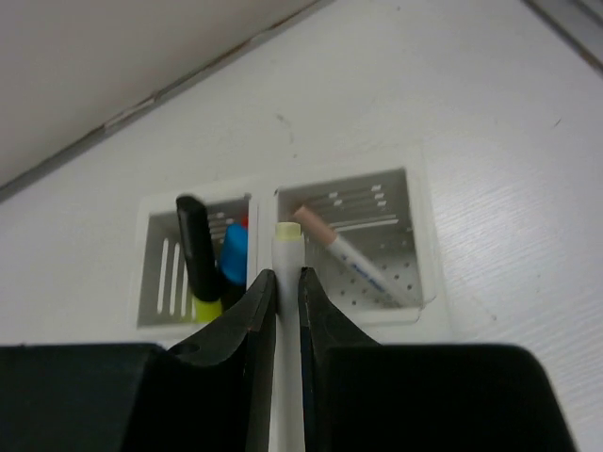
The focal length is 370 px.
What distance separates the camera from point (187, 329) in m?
0.209

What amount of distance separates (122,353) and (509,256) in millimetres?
310

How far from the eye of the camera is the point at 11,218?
0.501 meters

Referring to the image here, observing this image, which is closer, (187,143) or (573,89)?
(573,89)

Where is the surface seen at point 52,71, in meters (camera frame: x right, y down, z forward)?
(-0.294, -0.184, 0.431)

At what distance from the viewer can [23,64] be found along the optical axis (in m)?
0.414

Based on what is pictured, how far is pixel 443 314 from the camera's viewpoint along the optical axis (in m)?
0.168

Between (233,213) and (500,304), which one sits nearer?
(233,213)

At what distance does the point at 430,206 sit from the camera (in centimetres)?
18.8

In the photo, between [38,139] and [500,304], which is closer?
[500,304]

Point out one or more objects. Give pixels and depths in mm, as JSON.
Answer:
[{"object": "pink cap", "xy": [316, 226], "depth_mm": 222}, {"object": "white marker", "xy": [286, 247], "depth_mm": 140}]

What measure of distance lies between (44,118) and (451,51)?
49.4cm

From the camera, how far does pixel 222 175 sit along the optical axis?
1.328ft

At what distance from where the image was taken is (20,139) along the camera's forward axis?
1.600 ft

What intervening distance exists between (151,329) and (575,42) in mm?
427

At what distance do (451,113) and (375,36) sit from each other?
0.432 ft

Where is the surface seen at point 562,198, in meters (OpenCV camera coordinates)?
(0.204, -0.024, 0.290)

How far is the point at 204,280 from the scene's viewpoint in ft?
0.788
